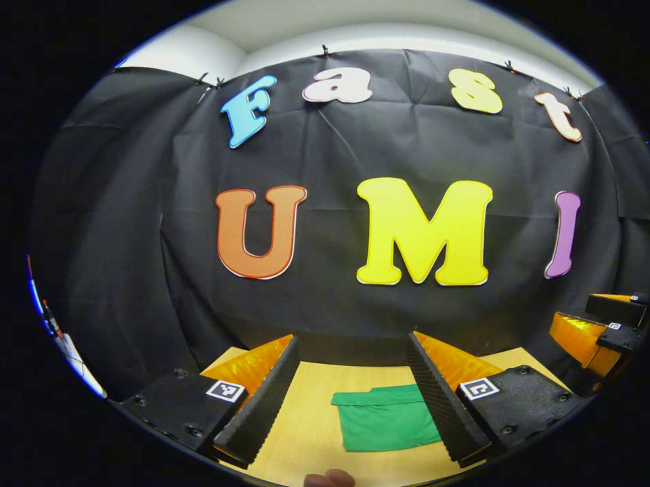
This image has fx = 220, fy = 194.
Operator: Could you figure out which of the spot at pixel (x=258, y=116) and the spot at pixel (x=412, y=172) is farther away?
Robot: spot at pixel (x=258, y=116)
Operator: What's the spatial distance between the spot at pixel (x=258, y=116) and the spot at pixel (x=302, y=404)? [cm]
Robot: 93.8
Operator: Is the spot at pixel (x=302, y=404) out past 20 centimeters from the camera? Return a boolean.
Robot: True
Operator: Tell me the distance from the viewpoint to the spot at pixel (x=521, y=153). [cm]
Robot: 35.8
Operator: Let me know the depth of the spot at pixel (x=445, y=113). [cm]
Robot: 40.7
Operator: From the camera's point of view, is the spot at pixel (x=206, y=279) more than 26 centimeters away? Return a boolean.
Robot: True
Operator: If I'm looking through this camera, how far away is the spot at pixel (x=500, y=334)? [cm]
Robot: 40.4
